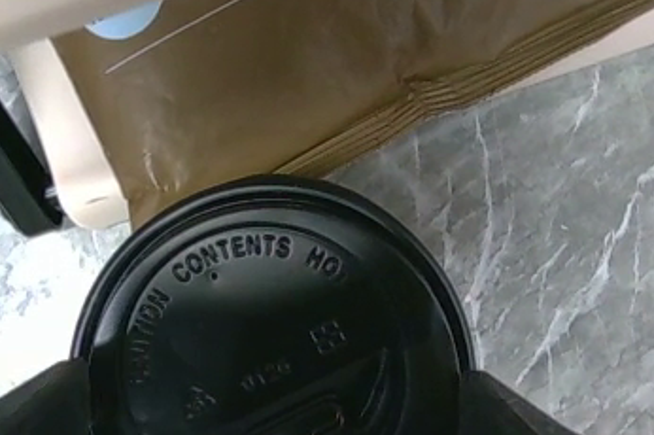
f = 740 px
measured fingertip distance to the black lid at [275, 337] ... 0.4 in.
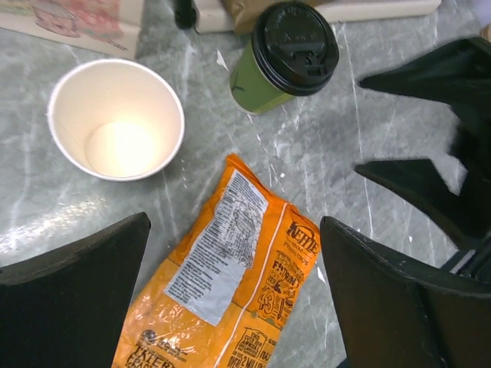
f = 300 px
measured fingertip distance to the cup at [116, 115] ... 8.2 in.
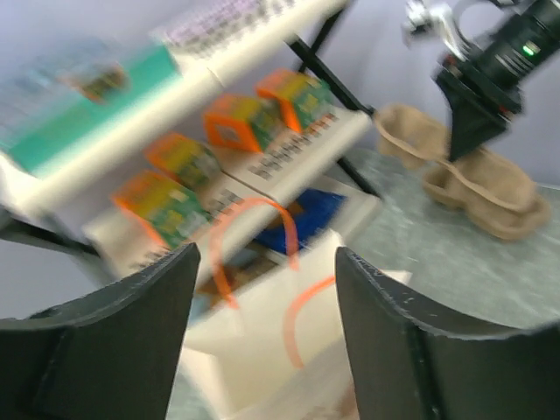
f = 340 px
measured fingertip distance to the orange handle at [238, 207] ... 14.5 in.
